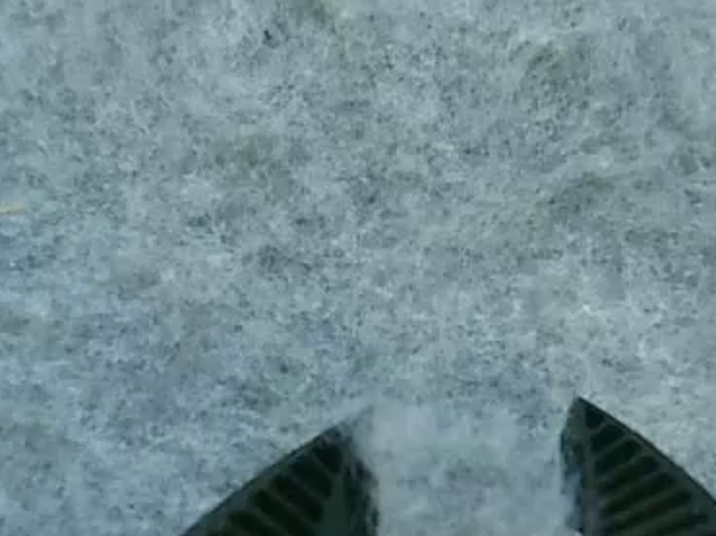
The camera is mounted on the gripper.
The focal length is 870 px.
How far does point <269, 209> lie from the point of view of this shot? Measure in centimetres. Answer in a sentence.
Answer: It's about 13.6 cm away.
How much is the distance from point <542, 391> to point <575, 146>? Measure in centimetres. Tell me briefly.
Answer: ~3.7 cm
Estimate the camera's range to point <687, 397>. Measure in centimetres. Tell me briefly.
Answer: About 12.5 cm from the camera.
Where along the depth axis is point <602, 78>, counting from the camera? Measure in centimetres. Tell me briefly.
Answer: About 13.1 cm from the camera.
